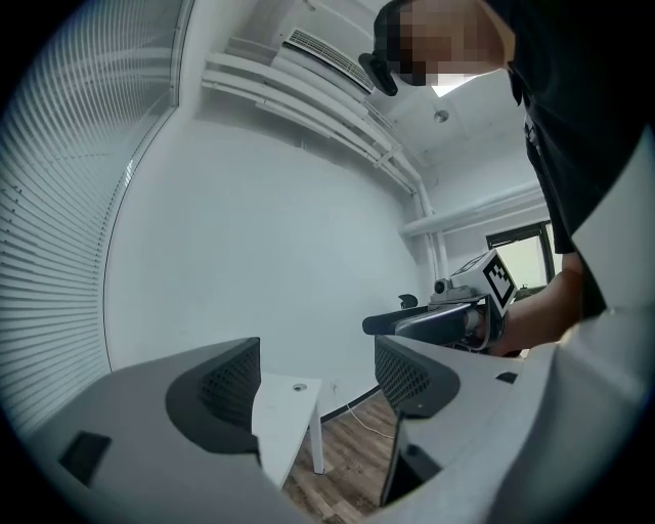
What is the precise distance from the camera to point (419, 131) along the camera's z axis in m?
1.578

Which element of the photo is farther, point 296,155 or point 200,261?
point 296,155

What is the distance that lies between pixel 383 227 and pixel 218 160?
1881 millimetres

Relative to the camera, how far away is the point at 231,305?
2.812 feet

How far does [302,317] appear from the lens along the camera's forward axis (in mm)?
1106

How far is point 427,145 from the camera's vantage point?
177.9 cm

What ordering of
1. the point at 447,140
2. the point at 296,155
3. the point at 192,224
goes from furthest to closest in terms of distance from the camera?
the point at 447,140, the point at 296,155, the point at 192,224

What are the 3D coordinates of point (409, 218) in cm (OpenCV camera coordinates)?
(133.7, -69.7, 226.5)

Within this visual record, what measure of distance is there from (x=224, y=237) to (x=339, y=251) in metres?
0.941

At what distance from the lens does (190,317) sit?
689mm

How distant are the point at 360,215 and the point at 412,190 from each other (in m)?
1.221

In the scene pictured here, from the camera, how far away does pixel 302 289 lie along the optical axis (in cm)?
115.0

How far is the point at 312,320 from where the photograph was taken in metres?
1.147

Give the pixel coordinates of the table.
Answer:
(287,420)

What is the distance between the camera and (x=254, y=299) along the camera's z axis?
0.943 metres

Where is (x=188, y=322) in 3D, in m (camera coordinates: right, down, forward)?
(-0.786, 0.350, 0.673)

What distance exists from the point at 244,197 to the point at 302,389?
1.240 meters

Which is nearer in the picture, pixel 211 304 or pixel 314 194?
pixel 211 304
